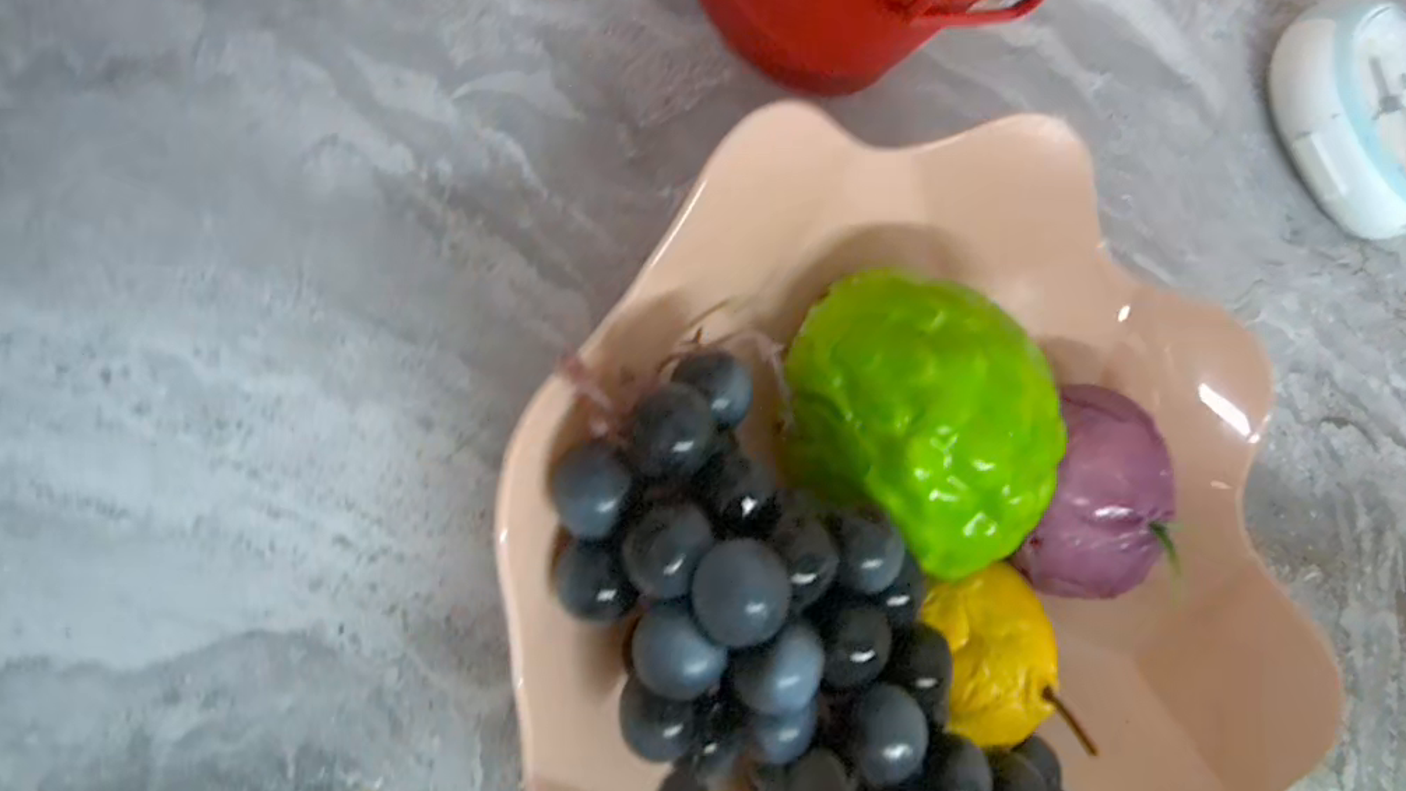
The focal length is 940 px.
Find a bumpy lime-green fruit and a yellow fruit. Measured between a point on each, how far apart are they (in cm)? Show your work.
Bumpy lime-green fruit: at (930, 418), depth ≈ 22.3 cm
Yellow fruit: at (986, 611), depth ≈ 24.7 cm
Gap in the image plane ≈ 5.4 cm
Depth gap = 24.7 - 22.3 = 2.4 cm
Total distance = √(gap in the image plane² + depth gap²) = √(5.4² + 2.4²) = 5.9 cm
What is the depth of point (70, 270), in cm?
21.5
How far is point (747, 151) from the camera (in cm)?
22.6
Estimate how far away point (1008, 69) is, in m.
0.367
